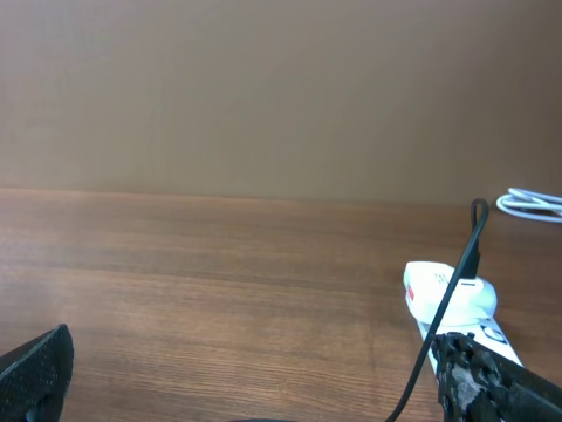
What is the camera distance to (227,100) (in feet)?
1.917

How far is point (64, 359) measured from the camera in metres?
0.087

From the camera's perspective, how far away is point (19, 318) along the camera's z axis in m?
0.360

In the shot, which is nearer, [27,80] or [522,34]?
[522,34]

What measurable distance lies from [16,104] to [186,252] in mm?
410

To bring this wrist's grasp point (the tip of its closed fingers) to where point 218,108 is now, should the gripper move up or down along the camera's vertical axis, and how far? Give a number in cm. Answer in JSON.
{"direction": "up", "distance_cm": 19.5}

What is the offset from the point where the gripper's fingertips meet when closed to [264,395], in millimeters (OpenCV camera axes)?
(-7, 110, 202)

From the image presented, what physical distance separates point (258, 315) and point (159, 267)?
5.79 inches

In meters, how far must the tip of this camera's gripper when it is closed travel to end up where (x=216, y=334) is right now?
0.278

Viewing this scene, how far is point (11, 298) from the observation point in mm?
387

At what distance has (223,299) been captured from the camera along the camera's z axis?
0.402 metres

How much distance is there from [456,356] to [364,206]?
21.70 inches

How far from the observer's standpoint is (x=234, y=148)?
0.617m

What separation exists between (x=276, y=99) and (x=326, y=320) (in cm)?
34.8

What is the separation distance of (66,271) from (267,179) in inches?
13.10

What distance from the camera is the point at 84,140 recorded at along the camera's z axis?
62.1cm

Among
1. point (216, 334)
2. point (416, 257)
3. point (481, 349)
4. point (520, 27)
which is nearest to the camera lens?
point (481, 349)

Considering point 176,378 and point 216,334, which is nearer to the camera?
point 176,378

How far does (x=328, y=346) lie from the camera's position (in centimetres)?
34.8

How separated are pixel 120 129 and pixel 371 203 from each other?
0.435 m

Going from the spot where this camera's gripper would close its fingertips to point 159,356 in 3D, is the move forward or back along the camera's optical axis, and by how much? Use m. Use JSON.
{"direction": "forward", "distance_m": 0.231}

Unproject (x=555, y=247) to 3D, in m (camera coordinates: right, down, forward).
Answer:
(0.364, 0.049, 0.526)

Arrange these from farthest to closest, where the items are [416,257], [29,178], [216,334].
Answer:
[29,178] > [416,257] > [216,334]

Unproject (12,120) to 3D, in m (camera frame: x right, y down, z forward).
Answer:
(-0.457, -0.154, 0.612)

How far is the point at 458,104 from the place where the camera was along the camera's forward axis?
22.65 inches

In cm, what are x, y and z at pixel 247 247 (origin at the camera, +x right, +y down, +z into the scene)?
(-4.5, 4.8, 49.9)

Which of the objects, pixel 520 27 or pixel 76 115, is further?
pixel 76 115
